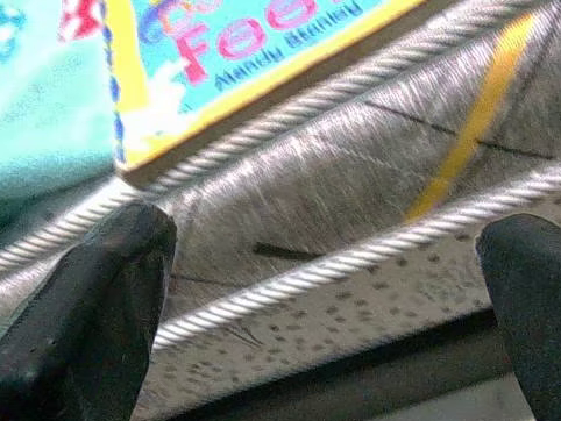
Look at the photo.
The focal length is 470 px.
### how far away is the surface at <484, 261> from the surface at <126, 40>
241 millimeters

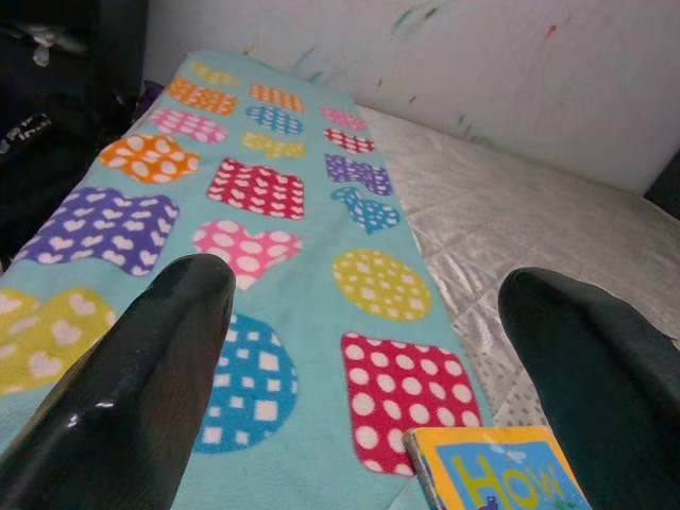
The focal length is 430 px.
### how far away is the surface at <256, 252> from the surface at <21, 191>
681 millimeters

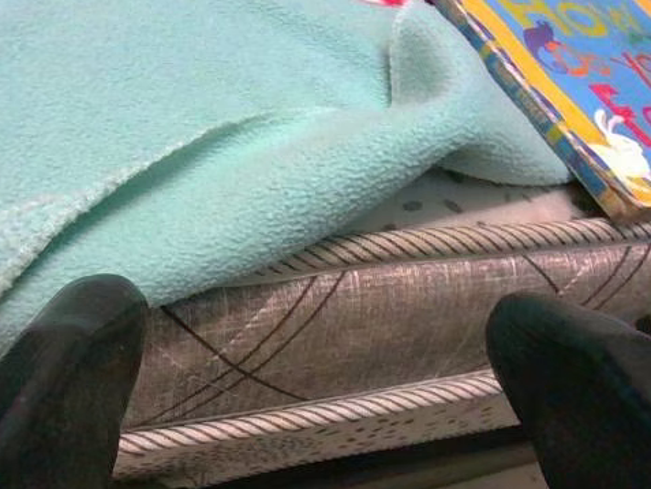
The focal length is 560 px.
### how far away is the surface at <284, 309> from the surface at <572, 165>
144 millimeters

